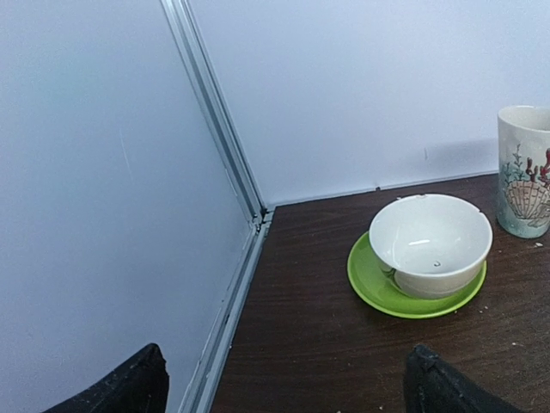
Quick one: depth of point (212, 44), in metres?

0.392 metres

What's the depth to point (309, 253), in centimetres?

37.3 centimetres

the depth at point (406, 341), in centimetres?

22.8 centimetres

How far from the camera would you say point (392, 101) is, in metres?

0.395 metres

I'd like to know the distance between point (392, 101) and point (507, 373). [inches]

15.0 inches

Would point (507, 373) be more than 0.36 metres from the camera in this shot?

No

